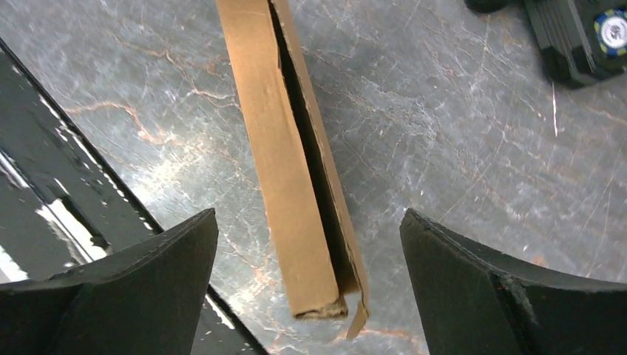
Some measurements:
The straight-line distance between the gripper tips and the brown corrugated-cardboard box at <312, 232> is 1.3 inches.
